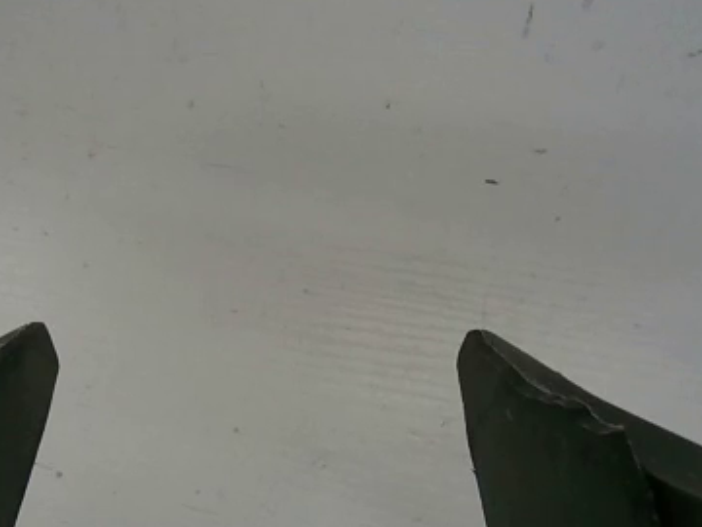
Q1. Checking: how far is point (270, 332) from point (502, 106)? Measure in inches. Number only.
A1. 4.9

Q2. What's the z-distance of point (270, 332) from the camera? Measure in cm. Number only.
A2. 28.8

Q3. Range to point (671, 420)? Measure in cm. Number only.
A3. 26.6

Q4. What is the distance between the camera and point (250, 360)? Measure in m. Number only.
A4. 0.287

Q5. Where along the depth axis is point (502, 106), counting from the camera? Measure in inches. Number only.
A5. 11.7

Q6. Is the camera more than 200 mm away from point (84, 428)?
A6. Yes

